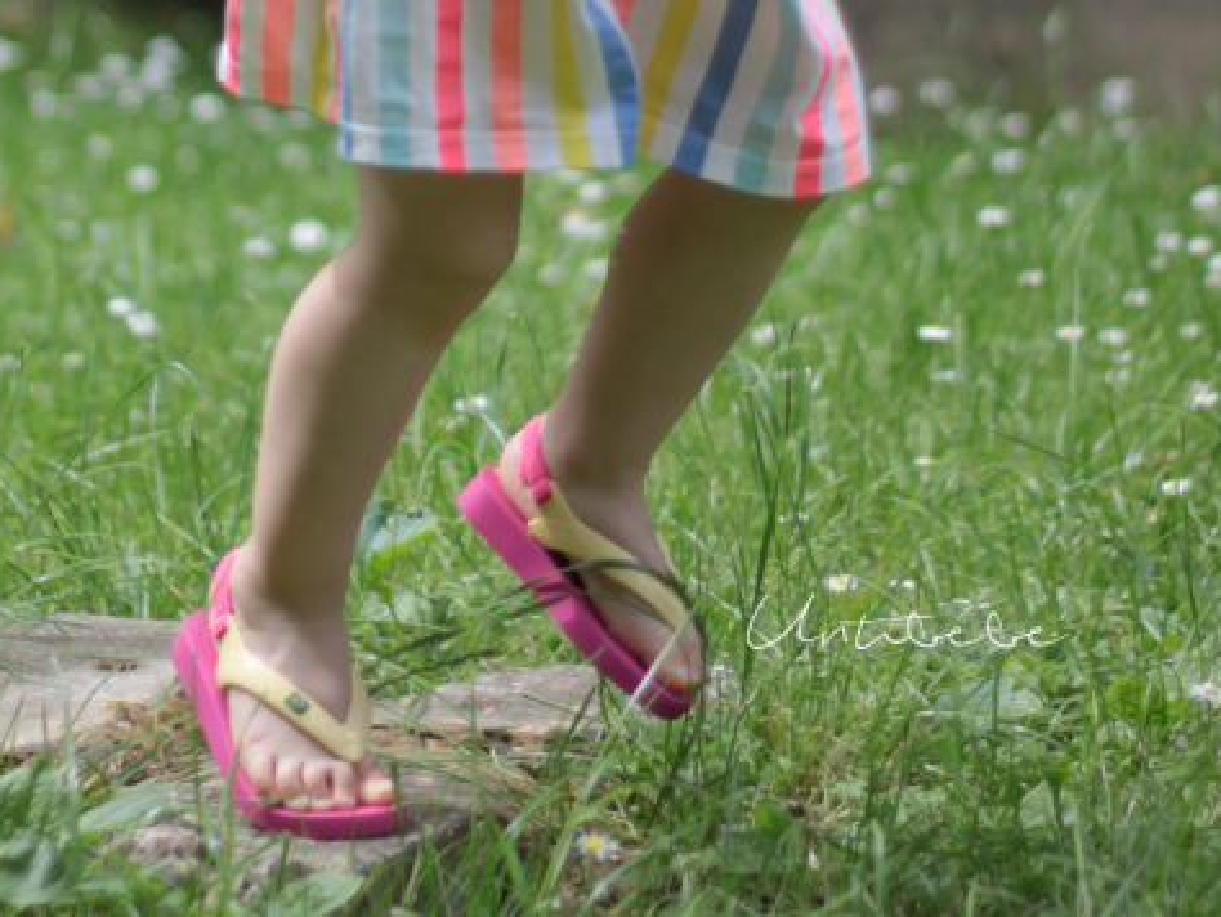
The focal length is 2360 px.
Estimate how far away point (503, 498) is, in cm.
113.2
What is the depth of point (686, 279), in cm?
105.6
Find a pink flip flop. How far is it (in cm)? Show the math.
Pixel: (562, 586)
Edge pixels: (490, 467), (683, 714)
Size in pixels = √((683 − 490)² + (714 − 467)²) = 313 px
Physical size ≈ 14.7 cm
Distance from the camera = focal length × physical size / size in pixels = 2360 × 14.7 / 313 = 110.8 cm
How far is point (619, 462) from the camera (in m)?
1.10
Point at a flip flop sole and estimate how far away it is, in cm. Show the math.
Pixel: (562, 596)
Edge pixels: (467, 485), (668, 717)
Size in pixels = √((668 − 467)² + (717 − 485)²) = 307 px
Physical size ≈ 14.3 cm
Distance from the camera = focal length × physical size / size in pixels = 2360 × 14.3 / 307 = 109.9 cm
